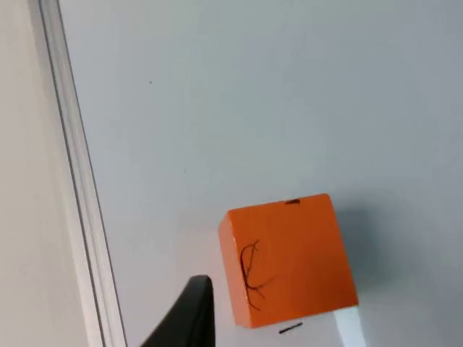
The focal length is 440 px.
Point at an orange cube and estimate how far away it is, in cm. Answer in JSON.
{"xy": [288, 271], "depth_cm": 19.7}
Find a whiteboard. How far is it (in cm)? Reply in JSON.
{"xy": [222, 105], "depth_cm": 28.1}
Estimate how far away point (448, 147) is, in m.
0.300
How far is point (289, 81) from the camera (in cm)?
29.5
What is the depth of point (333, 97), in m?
0.297
